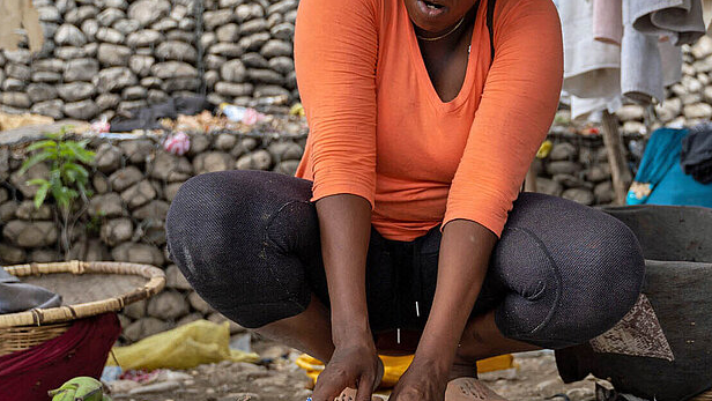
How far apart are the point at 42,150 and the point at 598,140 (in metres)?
3.75

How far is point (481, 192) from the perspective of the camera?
1930 millimetres

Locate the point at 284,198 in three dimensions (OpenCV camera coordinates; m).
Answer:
(-0.16, -0.01, 2.11)

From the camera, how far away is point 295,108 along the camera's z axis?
27.6 ft

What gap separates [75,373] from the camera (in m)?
2.84

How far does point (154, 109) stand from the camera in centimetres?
825

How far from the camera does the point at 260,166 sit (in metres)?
6.16

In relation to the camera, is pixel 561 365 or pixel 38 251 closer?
pixel 561 365

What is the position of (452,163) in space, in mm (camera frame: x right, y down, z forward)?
(235, -90, 2136)

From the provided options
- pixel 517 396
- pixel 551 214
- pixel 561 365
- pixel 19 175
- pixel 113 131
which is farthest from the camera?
pixel 113 131

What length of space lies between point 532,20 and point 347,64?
490 millimetres

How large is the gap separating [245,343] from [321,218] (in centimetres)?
353

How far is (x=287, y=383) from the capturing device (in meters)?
4.16

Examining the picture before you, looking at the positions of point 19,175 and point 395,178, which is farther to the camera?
point 19,175

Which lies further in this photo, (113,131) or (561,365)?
(113,131)

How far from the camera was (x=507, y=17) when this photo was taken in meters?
2.16

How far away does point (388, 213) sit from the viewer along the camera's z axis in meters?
2.20

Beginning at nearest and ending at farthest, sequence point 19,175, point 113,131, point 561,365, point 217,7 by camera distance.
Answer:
1. point 561,365
2. point 19,175
3. point 113,131
4. point 217,7

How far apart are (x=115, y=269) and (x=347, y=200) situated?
211 cm

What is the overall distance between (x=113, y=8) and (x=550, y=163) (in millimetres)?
5303

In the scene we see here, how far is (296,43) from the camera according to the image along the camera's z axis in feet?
7.11

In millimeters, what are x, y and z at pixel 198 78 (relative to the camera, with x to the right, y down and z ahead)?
(-1581, -1247, 9190)

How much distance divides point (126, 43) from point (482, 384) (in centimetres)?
780
